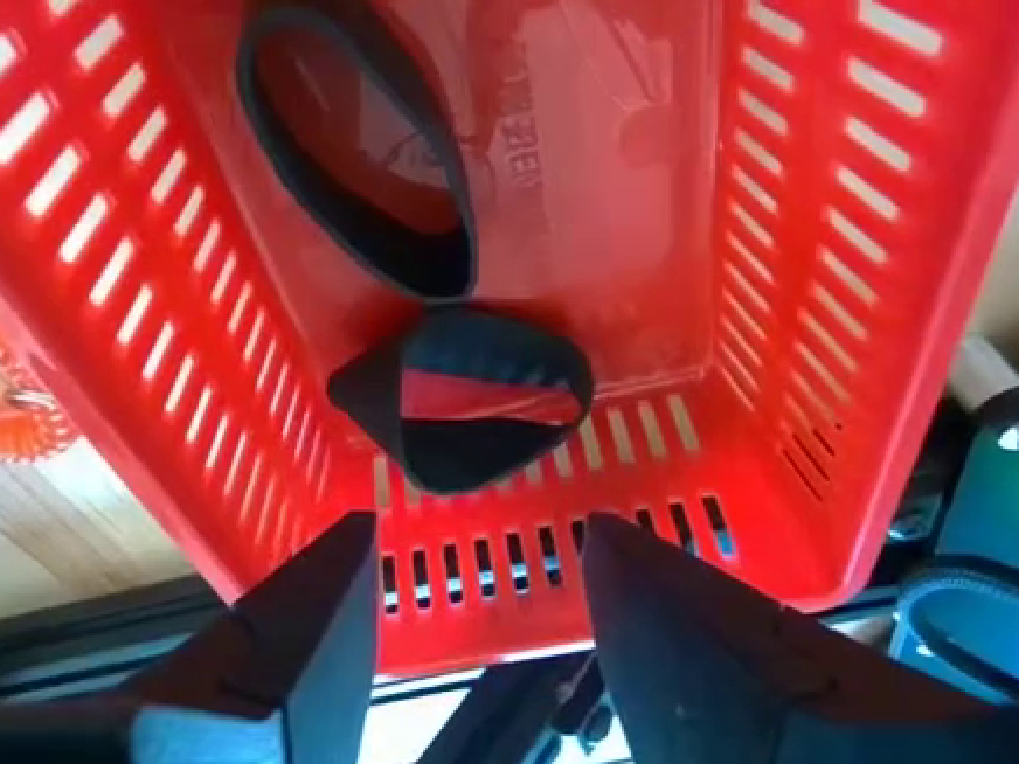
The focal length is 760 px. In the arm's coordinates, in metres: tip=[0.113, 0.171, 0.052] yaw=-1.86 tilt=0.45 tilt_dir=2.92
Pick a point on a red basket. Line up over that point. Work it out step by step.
Red basket: at (120, 304)
Spot straight below the gripper: (463, 279)
Error right in the image: about -0.052 m
Error up in the image: about 0.027 m (measured parallel to the ground, though from here the point appears below the landing spot)
Image right, in the arm's axes = (cos(yaw), sin(yaw)) = (cos(-1.86), sin(-1.86)) = (-0.285, -0.958)
Image up, in the arm's axes = (-sin(yaw), cos(yaw)) = (0.958, -0.285)
Move = error right * image right + error up * image up = -0.052 * (-0.285, -0.958) + 0.027 * (0.958, -0.285) = (0.041, 0.042) m
Target = tip + move = (0.113, 0.171) + (0.041, 0.042) = (0.154, 0.213) m
Length of the move = sqrt(0.041^2 + 0.042^2) = 0.059 m
Lined up already (within 0.02 m)? 0.059 >= 0.02, so no
